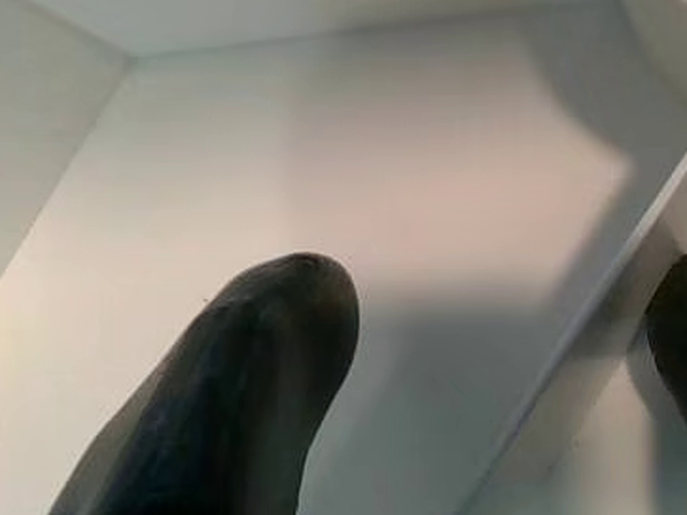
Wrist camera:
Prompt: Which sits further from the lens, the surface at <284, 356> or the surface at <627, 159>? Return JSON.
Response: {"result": "surface at <627, 159>"}

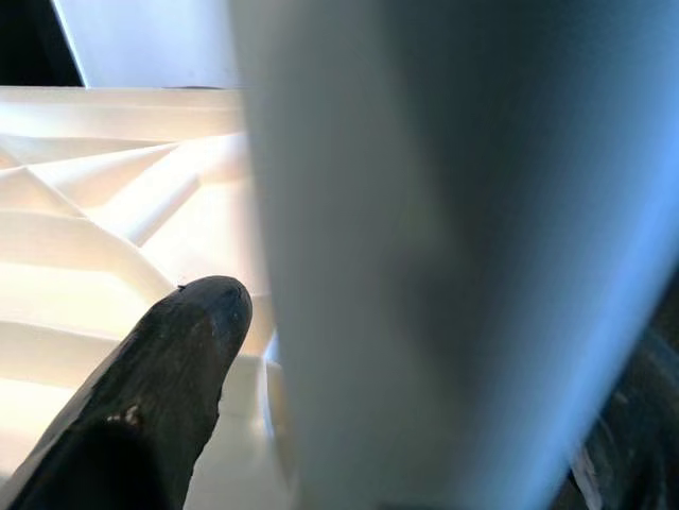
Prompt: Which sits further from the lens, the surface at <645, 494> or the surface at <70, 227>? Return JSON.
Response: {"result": "surface at <70, 227>"}

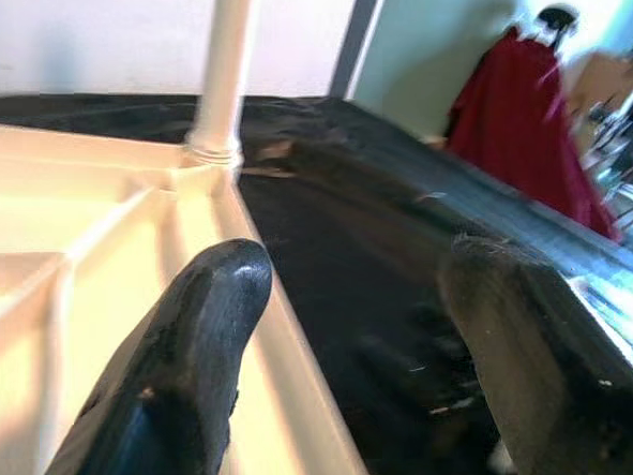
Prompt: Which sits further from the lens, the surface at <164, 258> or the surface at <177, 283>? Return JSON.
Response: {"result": "surface at <164, 258>"}

